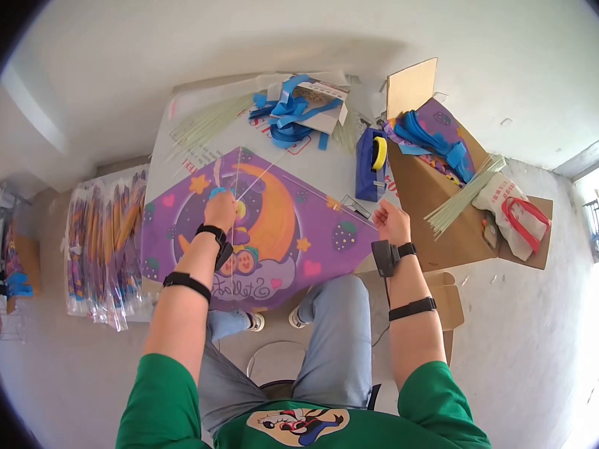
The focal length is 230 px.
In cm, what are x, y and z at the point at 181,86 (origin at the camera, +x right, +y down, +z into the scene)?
(-48.5, -55.3, 71.0)

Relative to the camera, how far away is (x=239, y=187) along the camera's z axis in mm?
620

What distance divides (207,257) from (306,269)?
27.2cm

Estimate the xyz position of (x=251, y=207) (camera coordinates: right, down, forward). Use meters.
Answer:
(-0.131, -0.046, 0.611)

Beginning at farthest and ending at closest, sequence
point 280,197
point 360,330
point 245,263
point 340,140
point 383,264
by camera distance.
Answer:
1. point 340,140
2. point 280,197
3. point 245,263
4. point 360,330
5. point 383,264

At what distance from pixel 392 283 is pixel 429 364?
0.576 ft

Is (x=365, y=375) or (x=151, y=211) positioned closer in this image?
(x=365, y=375)

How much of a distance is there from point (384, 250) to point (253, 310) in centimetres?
38.6

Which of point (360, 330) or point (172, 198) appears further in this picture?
point (172, 198)

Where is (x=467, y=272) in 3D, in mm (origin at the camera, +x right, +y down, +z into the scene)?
(978, 279, 1064)

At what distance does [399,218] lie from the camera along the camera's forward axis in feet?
1.459

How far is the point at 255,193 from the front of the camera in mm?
620

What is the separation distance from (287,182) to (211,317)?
0.462 m

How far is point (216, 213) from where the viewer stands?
47.4cm

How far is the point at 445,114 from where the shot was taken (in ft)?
2.434

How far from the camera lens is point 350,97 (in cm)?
76.2

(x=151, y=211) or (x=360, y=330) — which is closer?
(x=360, y=330)

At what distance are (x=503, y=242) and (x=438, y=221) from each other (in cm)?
35.2

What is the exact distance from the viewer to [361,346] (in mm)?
461

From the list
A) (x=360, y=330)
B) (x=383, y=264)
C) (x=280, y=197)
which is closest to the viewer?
(x=383, y=264)

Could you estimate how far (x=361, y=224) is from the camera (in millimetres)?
624

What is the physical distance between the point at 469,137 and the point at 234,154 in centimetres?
91.7

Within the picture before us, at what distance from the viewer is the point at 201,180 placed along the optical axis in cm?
61.7
